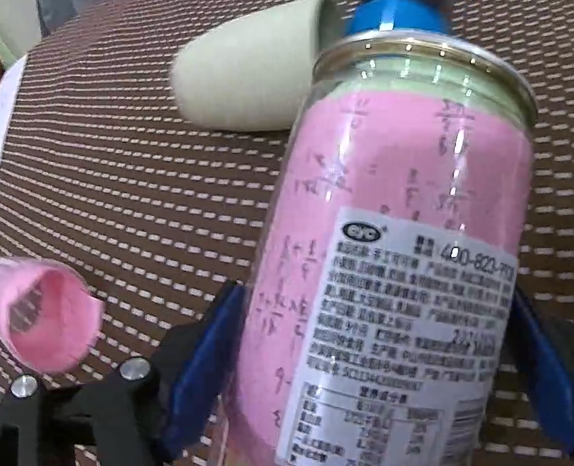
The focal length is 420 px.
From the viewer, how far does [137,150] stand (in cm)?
30.9

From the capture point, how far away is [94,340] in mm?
235

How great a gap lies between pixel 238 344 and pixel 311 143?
0.05m

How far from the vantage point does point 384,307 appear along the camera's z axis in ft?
0.26

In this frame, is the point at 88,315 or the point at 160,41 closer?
the point at 88,315

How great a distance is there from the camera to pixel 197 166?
276mm

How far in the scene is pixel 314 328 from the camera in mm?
82

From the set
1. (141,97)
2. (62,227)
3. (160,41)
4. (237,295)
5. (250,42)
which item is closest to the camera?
(237,295)

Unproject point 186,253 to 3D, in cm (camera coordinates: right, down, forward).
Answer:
(-6.0, 1.3, 24.3)

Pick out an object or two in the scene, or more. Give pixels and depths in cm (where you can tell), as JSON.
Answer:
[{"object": "pink cup", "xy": [39, 312], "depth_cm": 24.8}, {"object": "pink-and-green clear cup", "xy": [387, 305]}, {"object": "beige cup", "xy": [245, 76], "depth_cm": 21.8}, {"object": "blue-black cup", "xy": [400, 2], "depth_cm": 19.8}]

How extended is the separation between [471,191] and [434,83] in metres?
0.03

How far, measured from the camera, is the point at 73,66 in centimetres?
45.3

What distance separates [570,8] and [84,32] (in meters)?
0.61

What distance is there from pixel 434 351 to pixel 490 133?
49 mm

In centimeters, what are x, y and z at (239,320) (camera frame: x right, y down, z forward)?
(-1.2, 2.2, 10.3)

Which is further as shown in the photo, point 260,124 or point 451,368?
point 260,124

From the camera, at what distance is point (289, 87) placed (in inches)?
8.23

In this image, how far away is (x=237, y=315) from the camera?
103 mm
